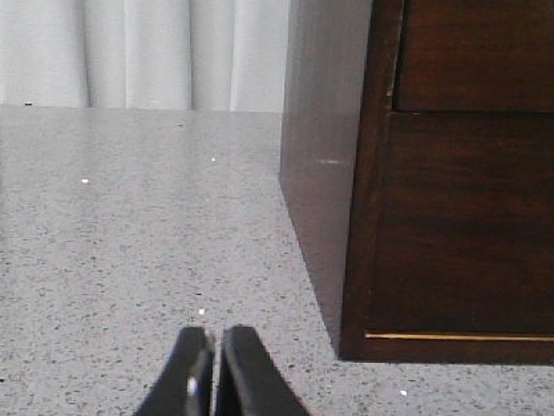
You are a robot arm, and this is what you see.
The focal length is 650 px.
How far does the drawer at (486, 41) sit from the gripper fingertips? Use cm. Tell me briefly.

Distance from the claw tips to the drawer at (486, 41) is estimated at 19.3 cm.

